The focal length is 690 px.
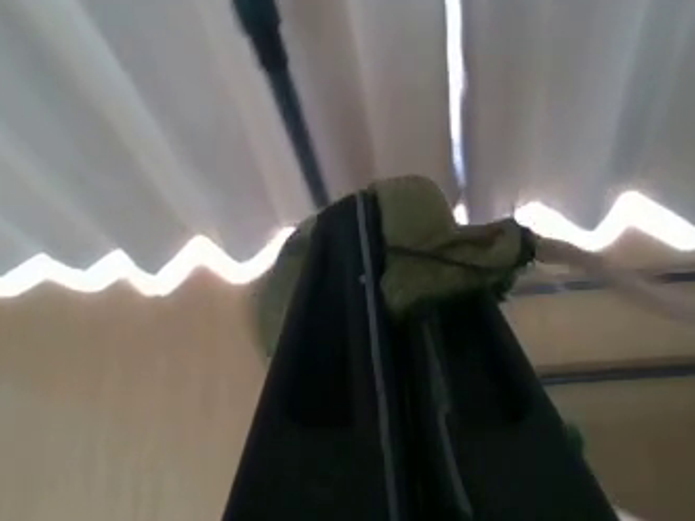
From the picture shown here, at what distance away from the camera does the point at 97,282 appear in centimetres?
138.7

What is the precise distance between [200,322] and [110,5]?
704 mm

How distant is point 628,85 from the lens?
86.6 cm

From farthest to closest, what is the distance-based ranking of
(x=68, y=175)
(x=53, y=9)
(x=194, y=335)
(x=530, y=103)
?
(x=194, y=335) → (x=68, y=175) → (x=530, y=103) → (x=53, y=9)

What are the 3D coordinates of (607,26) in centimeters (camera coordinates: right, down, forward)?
(29.4, -26.7, 79.0)

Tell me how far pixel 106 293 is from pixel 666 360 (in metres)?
1.035

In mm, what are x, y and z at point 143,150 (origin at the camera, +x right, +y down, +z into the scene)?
(-314, -171, 1052)

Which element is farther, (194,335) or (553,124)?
(194,335)

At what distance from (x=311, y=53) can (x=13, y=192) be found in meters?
0.601

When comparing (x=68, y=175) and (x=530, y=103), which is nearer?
(x=530, y=103)

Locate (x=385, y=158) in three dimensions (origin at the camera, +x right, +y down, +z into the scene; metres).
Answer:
(0.057, -0.161, 1.081)

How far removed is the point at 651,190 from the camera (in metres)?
1.159

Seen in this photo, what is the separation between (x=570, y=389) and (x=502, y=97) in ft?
1.672

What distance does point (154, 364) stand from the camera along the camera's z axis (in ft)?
4.263

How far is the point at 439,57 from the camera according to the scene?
81.6 centimetres

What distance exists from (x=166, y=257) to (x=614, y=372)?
0.838 meters

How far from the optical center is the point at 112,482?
1.217 meters

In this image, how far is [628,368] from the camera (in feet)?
3.765

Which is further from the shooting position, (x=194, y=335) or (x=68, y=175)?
(x=194, y=335)

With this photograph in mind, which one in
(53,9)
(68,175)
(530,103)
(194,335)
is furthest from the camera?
(194,335)

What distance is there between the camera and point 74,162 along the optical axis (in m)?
1.063

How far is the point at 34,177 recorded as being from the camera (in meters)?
1.090

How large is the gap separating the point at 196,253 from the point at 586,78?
798 millimetres
